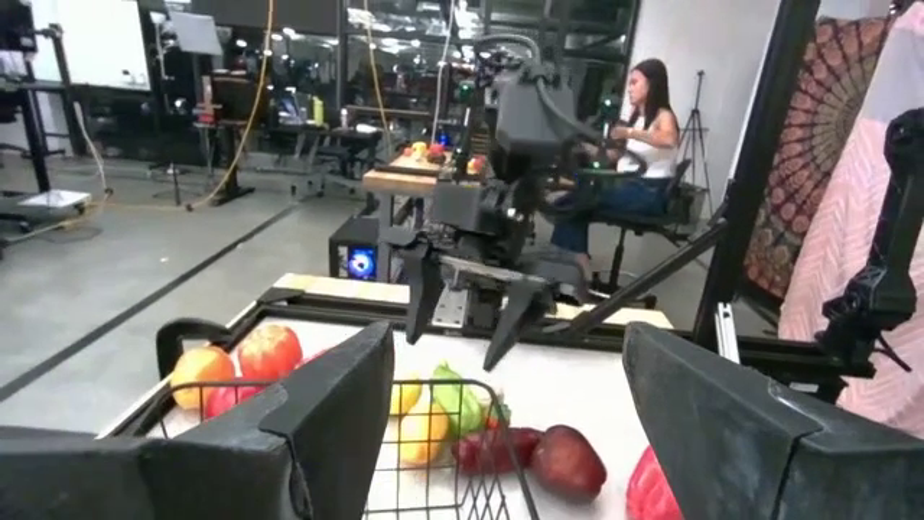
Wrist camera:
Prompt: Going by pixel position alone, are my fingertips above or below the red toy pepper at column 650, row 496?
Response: The fingertips appear above the red toy pepper at column 650, row 496 in the frame.

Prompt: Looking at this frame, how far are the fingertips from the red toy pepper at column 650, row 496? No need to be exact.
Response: It's 0.41 metres.

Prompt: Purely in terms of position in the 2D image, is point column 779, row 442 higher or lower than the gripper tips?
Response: Point column 779, row 442 is lower in the 2D image.

